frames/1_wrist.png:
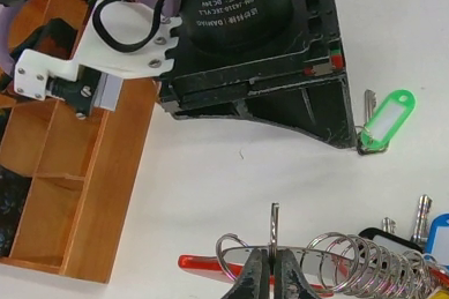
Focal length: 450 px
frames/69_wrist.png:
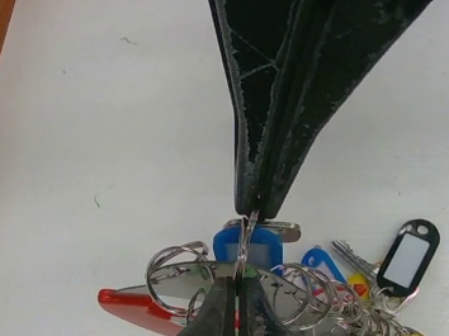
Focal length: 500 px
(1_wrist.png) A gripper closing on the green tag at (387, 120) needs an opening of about 0.022 meters.
